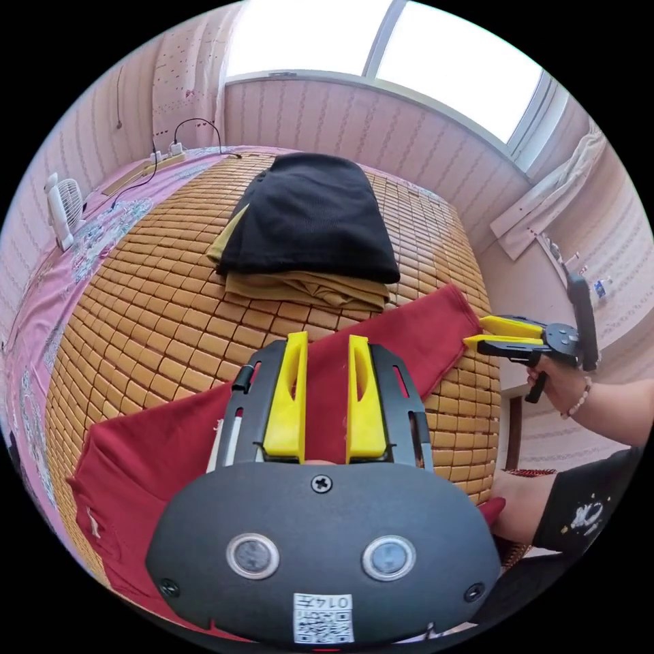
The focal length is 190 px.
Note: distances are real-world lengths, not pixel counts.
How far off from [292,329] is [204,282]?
0.694ft

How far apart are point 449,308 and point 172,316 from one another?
1.889 feet

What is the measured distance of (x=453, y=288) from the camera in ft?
1.310

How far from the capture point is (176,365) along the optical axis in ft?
0.843

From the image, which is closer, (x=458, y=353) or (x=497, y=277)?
(x=458, y=353)

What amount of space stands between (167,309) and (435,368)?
1.715ft

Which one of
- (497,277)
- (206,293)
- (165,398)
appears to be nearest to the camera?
(165,398)

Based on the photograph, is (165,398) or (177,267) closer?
(165,398)

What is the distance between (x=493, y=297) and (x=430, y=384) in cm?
178.0

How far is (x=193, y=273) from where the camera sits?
33.4cm

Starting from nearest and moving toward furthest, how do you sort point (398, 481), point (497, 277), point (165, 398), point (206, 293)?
1. point (398, 481)
2. point (165, 398)
3. point (206, 293)
4. point (497, 277)

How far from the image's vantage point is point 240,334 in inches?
11.80

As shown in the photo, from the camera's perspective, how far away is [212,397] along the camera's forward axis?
0.244 metres

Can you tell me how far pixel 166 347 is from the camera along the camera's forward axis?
264mm

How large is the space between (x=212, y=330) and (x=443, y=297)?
47.5 cm

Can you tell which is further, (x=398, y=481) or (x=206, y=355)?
(x=206, y=355)

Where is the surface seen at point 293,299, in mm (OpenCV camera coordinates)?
(-60, -60, 331)

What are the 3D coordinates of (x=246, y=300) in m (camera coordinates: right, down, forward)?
(-0.148, -0.059, 0.324)

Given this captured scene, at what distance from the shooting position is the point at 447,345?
344 mm

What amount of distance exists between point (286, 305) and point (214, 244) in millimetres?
185

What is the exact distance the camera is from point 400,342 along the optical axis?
1.079ft

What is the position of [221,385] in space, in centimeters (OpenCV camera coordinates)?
(-15.7, 7.6, 25.2)

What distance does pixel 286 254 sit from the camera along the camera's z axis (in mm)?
304
